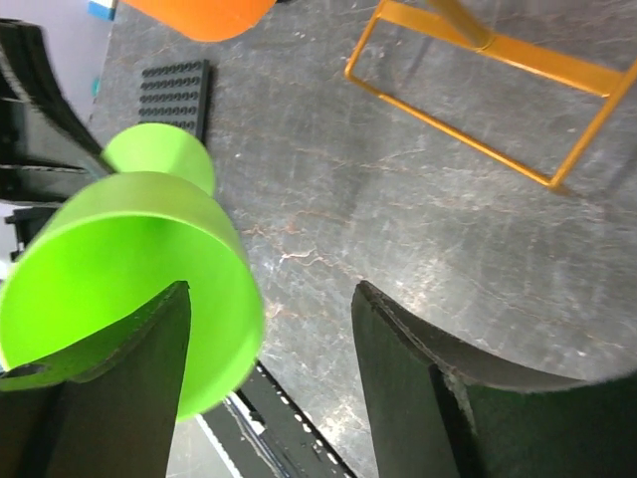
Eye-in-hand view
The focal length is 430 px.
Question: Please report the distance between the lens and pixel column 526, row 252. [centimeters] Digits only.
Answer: 28.0

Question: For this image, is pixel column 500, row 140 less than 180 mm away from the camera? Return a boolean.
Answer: False

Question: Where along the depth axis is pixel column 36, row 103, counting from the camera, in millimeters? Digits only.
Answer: 227

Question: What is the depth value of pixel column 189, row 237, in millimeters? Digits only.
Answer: 189

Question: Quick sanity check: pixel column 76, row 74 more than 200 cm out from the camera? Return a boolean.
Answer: False

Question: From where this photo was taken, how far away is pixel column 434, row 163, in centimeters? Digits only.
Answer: 31.5

